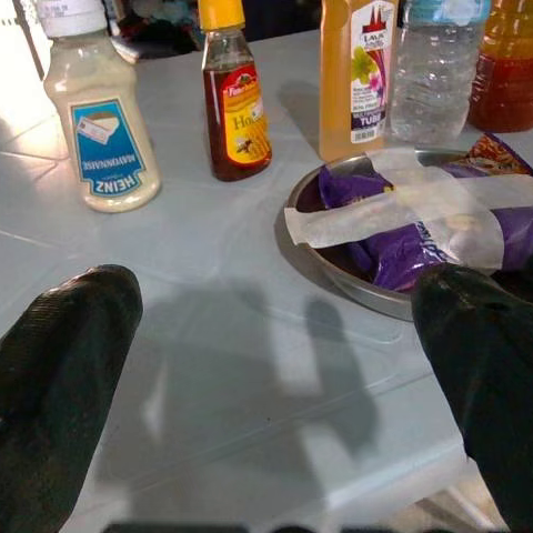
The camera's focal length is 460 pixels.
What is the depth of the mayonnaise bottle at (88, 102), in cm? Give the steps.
Real size ≈ 5.3 cm
Edges: (59, 113), (135, 87)
Size in the image = √((135 - 59)² + (113 - 87)²) = 80 px
Distance from the camera = focal length · real size / size in the image = 460 · 5.3 / 80 = 30.5 cm
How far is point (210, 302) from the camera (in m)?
0.253
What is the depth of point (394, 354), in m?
0.211
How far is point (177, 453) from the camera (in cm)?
18.2
